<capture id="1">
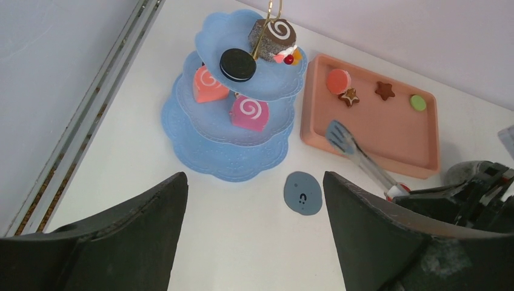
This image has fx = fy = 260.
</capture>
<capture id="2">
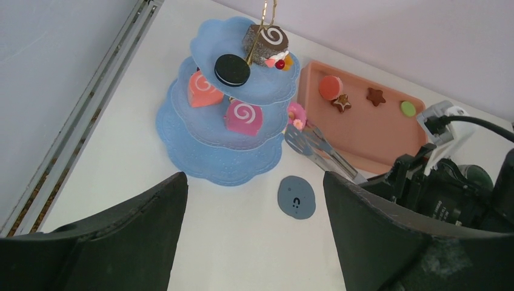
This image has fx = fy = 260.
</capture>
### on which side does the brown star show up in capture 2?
right

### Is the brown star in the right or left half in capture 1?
right

